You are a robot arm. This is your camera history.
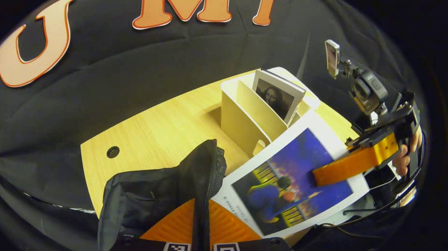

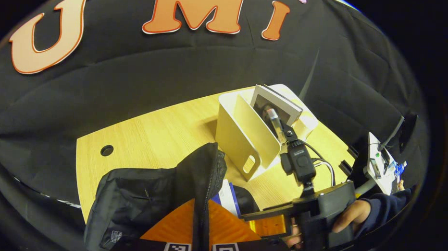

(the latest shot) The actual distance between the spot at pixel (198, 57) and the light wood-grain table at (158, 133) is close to 35.7 cm.
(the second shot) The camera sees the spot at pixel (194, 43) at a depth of 45.3 cm.
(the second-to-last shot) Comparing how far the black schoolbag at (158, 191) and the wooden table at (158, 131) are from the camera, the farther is the wooden table.
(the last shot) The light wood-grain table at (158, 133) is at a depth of 52.3 cm.
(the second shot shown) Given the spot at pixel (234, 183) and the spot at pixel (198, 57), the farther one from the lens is the spot at pixel (198, 57).
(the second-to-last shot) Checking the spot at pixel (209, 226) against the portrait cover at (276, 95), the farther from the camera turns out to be the portrait cover at (276, 95).
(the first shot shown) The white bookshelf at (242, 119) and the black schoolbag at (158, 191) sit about 30.4 cm from each other.
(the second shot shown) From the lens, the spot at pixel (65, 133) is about 35.6 cm away.
